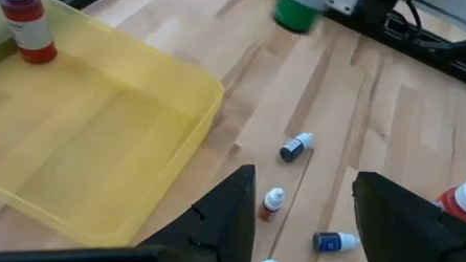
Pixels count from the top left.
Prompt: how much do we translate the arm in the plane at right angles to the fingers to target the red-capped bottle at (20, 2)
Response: 261 millimetres left, then 54 millimetres up

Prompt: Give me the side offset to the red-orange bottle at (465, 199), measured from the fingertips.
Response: 160 millimetres right

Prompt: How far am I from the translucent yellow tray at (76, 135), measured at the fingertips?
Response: 317 millimetres

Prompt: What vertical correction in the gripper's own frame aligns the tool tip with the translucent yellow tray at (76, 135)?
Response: 74 millimetres down

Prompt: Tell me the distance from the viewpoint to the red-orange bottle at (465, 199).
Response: 307 millimetres

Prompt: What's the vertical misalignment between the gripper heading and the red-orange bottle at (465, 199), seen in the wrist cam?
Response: 115 millimetres down

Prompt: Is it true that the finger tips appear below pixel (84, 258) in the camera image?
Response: no

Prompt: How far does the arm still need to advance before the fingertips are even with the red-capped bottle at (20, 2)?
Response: 247 millimetres

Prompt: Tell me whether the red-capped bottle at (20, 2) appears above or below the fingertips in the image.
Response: above

